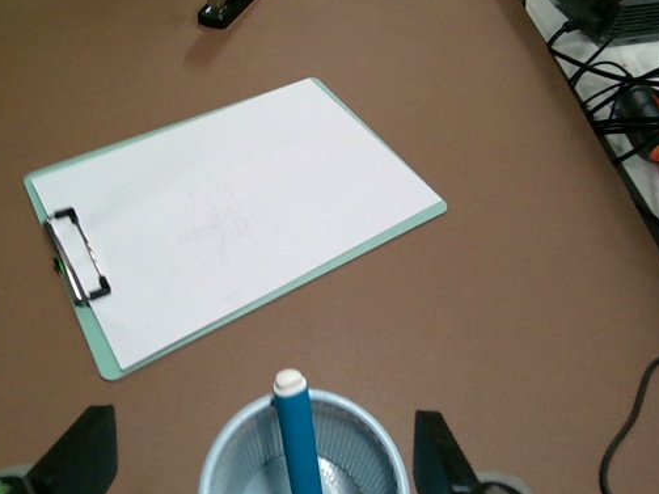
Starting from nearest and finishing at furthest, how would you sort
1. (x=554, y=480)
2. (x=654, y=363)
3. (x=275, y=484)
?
(x=275, y=484) → (x=554, y=480) → (x=654, y=363)

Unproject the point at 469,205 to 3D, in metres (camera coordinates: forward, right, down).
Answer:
(0.457, 0.124, -0.038)

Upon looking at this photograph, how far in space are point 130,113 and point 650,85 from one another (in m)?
0.511

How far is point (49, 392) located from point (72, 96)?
0.320 metres

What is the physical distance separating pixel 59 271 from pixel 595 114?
0.558 meters

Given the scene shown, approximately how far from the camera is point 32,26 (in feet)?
1.890

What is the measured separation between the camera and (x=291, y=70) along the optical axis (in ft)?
1.836

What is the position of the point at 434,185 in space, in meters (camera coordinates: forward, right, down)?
(0.468, 0.095, -0.057)

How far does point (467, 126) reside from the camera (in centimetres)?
52.4

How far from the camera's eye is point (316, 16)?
63.4cm

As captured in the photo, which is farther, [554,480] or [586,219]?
[586,219]

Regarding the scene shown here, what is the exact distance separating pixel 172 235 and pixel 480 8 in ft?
1.726

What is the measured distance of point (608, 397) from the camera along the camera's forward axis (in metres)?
0.358

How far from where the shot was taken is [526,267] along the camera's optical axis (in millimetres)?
420

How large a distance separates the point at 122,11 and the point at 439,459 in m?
0.662

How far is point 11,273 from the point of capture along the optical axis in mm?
375

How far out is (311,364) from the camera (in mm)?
353

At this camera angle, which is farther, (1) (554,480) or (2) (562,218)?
(2) (562,218)

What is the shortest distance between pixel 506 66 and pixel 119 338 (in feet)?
1.681

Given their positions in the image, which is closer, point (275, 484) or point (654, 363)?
point (275, 484)

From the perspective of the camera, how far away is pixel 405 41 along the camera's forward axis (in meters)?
0.614

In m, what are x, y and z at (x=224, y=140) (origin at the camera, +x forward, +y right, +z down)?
(0.480, -0.101, -0.102)

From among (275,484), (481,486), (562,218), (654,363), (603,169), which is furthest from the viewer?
(603,169)
